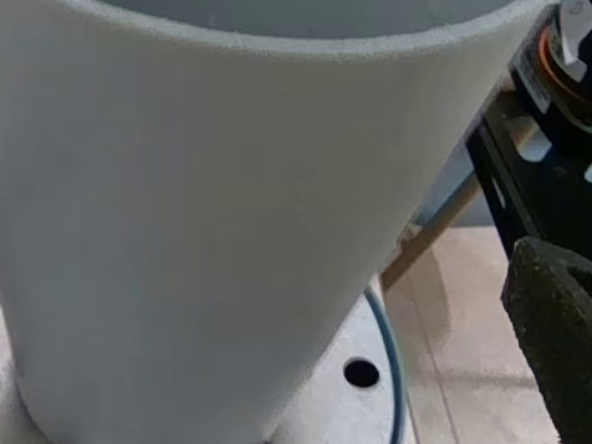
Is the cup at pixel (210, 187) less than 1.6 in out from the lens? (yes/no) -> No.
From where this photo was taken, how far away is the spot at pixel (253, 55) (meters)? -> ~0.072 m.
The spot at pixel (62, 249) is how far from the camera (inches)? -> ~4.0 in.
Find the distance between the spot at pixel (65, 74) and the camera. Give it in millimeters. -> ~76 mm.
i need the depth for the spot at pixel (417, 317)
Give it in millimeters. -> ~1337 mm.
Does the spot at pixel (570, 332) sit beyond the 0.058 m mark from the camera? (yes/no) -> Yes.
